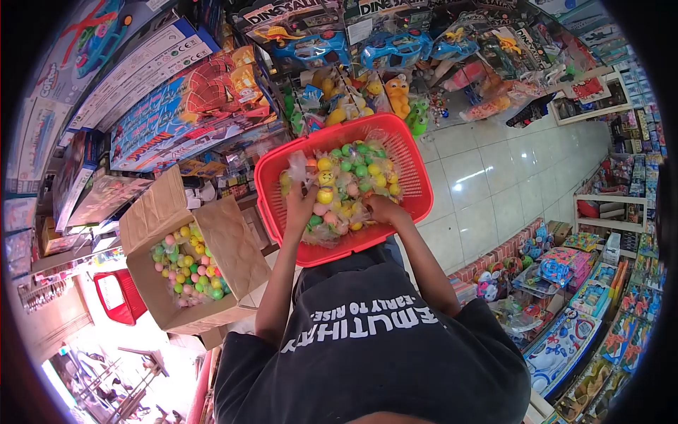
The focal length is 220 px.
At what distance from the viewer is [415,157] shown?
1.680 feet

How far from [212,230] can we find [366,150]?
0.490m

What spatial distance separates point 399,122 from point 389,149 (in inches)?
5.12

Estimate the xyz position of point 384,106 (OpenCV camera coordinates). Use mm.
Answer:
(150, -358, 660)

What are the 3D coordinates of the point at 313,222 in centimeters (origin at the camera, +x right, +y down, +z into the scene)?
(-7.3, 2.7, 60.8)

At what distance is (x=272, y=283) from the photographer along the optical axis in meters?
0.413

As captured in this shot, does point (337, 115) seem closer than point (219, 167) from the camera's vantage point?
Yes

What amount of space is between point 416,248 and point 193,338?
1496mm

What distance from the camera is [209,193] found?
1.174 m

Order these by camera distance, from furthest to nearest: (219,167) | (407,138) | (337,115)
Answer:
(219,167), (337,115), (407,138)

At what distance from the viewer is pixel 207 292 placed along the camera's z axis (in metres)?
0.643

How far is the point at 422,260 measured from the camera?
41.7cm

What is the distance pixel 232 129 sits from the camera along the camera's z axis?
43.4cm

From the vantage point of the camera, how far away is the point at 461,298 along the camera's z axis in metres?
1.140

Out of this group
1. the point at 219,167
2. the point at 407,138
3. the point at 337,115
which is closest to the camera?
the point at 407,138

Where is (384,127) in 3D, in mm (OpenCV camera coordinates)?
(119, -230, 547)

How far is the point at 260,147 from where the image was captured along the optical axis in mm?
1023

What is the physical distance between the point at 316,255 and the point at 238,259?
21.3 cm

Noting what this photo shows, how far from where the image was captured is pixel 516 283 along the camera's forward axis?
3.416 feet

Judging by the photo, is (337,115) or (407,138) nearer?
(407,138)

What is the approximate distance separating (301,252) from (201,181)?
1.822 ft

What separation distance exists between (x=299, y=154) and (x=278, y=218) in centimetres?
18.0
